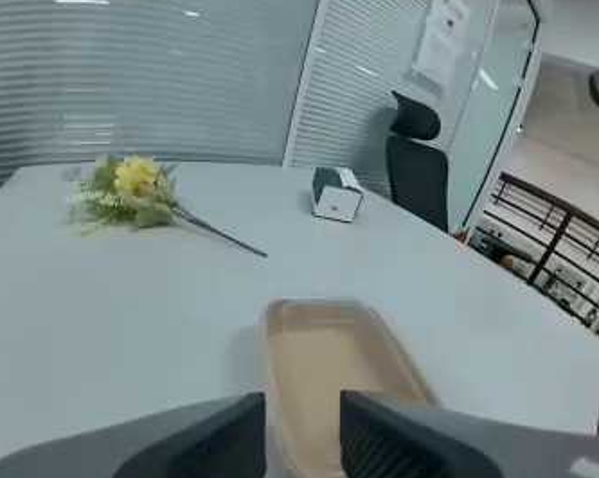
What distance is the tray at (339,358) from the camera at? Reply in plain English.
The tray at (339,358) has a depth from the camera of 0.221 m.
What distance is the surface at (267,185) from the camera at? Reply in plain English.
The surface at (267,185) has a depth from the camera of 0.690 m.
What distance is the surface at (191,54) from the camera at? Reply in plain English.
The surface at (191,54) has a depth from the camera of 0.631 m.
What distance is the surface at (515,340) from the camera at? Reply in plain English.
The surface at (515,340) has a depth from the camera of 0.310 m.
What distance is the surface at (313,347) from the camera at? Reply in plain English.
The surface at (313,347) has a depth from the camera of 0.227 m.
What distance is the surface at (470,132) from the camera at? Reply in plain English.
The surface at (470,132) has a depth from the camera of 1.559 m.
